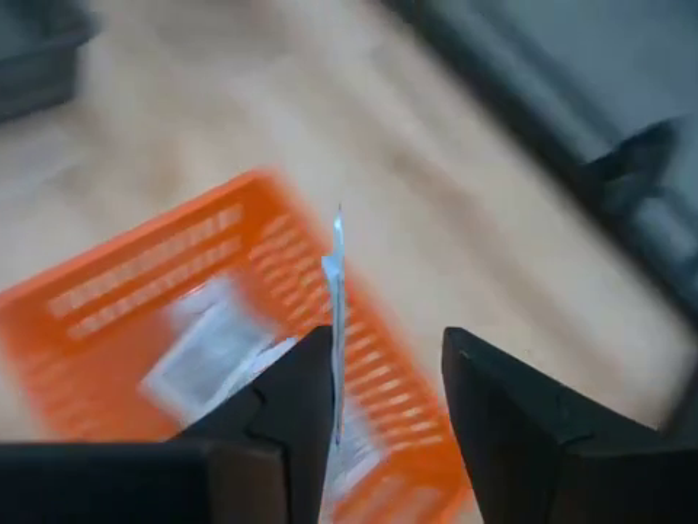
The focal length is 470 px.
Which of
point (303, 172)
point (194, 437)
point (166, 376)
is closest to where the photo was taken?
point (194, 437)

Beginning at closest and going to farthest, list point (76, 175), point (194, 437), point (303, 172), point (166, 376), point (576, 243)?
point (194, 437) < point (166, 376) < point (76, 175) < point (303, 172) < point (576, 243)

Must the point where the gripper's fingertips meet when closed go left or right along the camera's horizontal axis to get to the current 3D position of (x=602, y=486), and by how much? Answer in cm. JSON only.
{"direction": "right", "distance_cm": 1.8}

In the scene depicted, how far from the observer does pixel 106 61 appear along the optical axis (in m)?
0.250

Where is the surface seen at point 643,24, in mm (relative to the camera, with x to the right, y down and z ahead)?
(1175, -949, 1884)

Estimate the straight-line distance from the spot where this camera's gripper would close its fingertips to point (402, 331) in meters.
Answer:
0.140

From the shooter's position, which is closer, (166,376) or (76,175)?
(166,376)

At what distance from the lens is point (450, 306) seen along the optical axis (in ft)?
0.859

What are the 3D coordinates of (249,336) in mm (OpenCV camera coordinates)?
(-46, 34, 216)

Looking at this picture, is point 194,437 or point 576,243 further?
point 576,243

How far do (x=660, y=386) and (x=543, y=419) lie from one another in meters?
0.282

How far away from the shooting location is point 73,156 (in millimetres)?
227

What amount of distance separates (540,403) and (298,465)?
3.6 centimetres

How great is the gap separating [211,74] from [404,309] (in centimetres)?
17.1

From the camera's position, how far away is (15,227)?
8.16 inches

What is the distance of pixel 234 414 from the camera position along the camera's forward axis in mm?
66

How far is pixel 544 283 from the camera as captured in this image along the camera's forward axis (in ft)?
0.947

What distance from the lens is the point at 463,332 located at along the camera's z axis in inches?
4.02

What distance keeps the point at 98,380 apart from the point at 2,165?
11.1 cm

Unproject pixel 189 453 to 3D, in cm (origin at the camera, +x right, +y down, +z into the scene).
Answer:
(-1.2, 1.4, 3.5)

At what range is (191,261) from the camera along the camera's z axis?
0.668 feet

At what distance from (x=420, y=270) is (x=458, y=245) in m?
0.032

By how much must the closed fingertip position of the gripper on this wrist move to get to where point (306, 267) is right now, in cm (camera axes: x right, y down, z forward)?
(-2.8, -1.7, 9.4)

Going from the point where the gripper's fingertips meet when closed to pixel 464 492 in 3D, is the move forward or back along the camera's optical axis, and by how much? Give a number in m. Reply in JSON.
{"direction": "forward", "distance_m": 0.061}

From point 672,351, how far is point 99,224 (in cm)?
34.1

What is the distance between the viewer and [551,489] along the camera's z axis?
0.202ft
